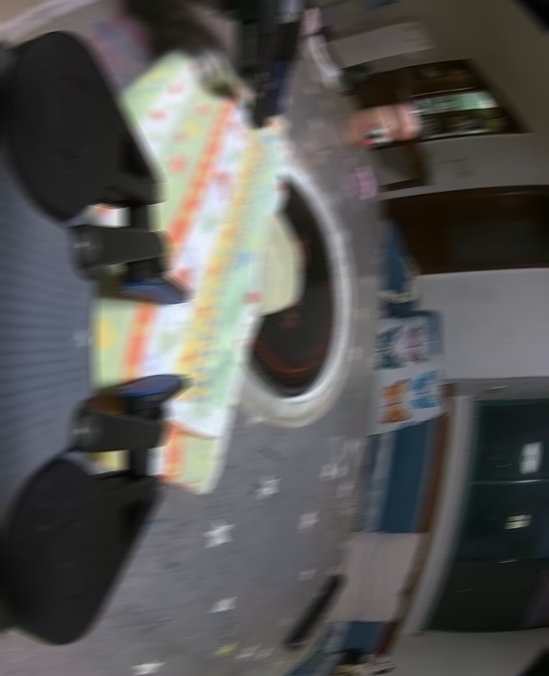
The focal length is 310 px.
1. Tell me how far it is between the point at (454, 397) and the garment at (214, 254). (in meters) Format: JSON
{"estimate_m": 2.531}
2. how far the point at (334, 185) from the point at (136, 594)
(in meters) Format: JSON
{"estimate_m": 0.537}
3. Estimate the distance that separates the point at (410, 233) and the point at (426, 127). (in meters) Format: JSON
{"estimate_m": 1.195}
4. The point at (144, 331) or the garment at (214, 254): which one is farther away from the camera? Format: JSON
{"estimate": "garment at (214, 254)"}
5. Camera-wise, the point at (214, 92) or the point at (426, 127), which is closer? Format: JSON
{"estimate": "point at (214, 92)"}
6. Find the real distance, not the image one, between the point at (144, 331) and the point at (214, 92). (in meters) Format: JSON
{"estimate_m": 0.190}
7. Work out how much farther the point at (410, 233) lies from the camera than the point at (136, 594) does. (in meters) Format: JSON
{"estimate_m": 2.234}
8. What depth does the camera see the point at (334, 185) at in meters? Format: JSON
{"estimate_m": 0.436}
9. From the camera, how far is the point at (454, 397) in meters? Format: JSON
{"estimate_m": 2.093}
